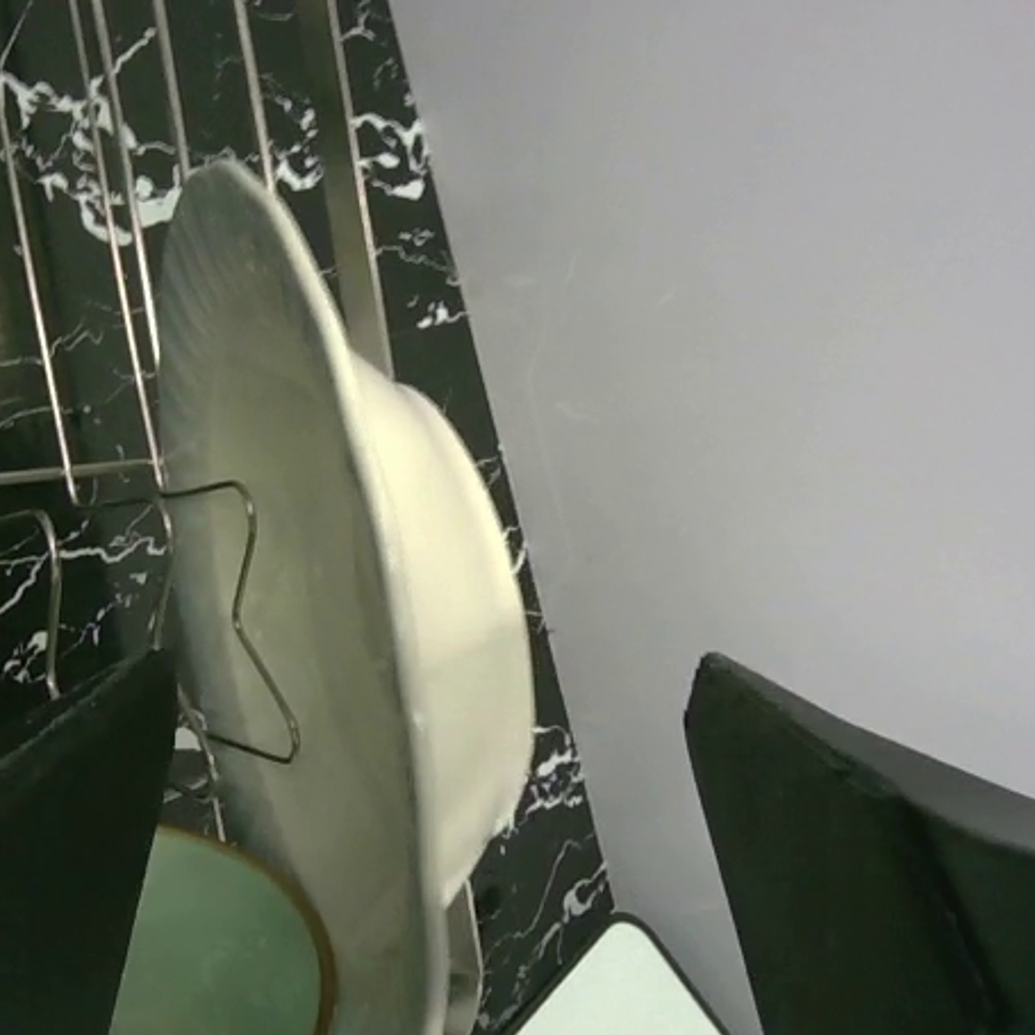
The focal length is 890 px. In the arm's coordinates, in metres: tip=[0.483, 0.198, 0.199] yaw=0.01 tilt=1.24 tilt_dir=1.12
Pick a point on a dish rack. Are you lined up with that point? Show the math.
Dish rack: at (96, 483)
Going straight down, the gripper lands at: (426, 671)
Offset right in the image ≈ 0.048 m (measured parallel to the ground, though from here the point appears left of the landing spot)
Offset up in the image ≈ 0.067 m
Image right, in the arm's axes = (cos(yaw), sin(yaw)) = (cos(0.01), sin(0.01)) = (1.000, 0.010)
Image up, in the arm's axes = (-sin(yaw), cos(yaw)) = (-0.010, 1.000)
Move = offset right * image right + offset up * image up = 0.048 * (1.000, 0.010) + 0.067 * (-0.010, 1.000) = (0.047, 0.067) m
Goal = tip + move = (0.483, 0.198) + (0.047, 0.067) = (0.530, 0.265) m
Length of the move = sqrt(0.047^2 + 0.067^2) = 0.082 m
Lined up (within 0.02 m)? 0.082 >= 0.02, so no
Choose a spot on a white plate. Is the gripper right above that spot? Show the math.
White plate: at (385, 613)
Going straight down, the gripper lands at: (426, 671)
Offset right in the image ≈ -0.028 m
Offset up in the image ≈ 0.008 m
Image right, in the arm's axes = (cos(yaw), sin(yaw)) = (cos(0.01), sin(0.01)) = (1.000, 0.010)
Image up, in the arm's axes = (-sin(yaw), cos(yaw)) = (-0.010, 1.000)
Move = offset right * image right + offset up * image up = -0.028 * (1.000, 0.010) + 0.008 * (-0.010, 1.000) = (-0.028, 0.008) m
Goal = tip + move = (0.483, 0.198) + (-0.028, 0.008) = (0.455, 0.206) m
Length of the move = sqrt((-0.028)^2 + 0.008^2) = 0.029 m
Lined up (within 0.02 m)? 0.029 >= 0.02, so no
